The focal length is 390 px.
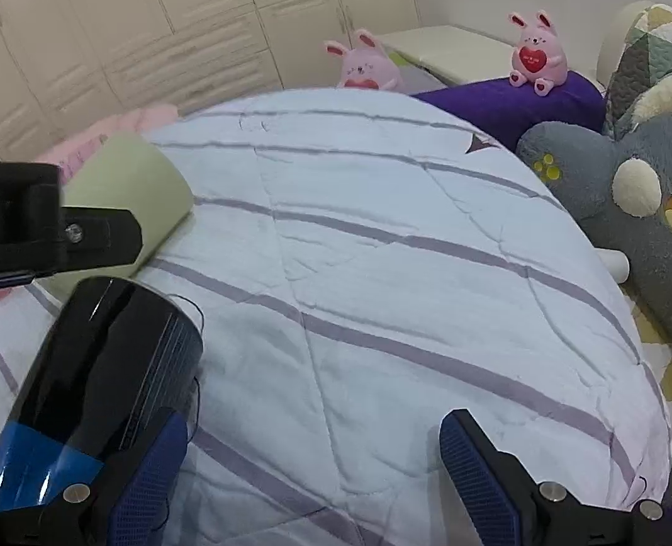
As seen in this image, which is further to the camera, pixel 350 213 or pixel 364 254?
pixel 350 213

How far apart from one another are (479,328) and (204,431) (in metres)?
0.12

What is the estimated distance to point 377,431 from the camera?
0.12 meters

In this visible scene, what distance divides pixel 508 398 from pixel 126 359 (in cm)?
13.2

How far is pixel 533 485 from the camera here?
71 millimetres

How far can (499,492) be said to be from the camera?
71 mm

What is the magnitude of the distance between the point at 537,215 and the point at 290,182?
15.1 cm

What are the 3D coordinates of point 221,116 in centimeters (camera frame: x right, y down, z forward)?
(-11.8, -16.8, 37.6)

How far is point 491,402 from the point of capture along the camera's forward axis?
4.81 inches

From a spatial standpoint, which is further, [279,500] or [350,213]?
[350,213]

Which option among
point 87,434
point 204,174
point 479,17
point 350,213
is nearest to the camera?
point 87,434

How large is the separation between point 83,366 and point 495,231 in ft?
0.60

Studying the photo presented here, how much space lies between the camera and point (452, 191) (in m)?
0.21

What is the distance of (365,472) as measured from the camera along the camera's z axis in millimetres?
115

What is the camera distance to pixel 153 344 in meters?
0.12

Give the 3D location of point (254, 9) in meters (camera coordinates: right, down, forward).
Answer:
(-0.353, -1.252, 1.495)

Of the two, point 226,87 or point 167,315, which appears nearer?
point 167,315

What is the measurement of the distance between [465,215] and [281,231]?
0.326 ft

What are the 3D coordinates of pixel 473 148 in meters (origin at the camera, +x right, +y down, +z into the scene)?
(0.090, -0.082, 0.235)

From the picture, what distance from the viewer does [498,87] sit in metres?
0.61

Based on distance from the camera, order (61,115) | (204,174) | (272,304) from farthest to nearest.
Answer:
(61,115), (204,174), (272,304)

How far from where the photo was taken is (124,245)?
0.12m

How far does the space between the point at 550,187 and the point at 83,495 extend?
68.4 centimetres
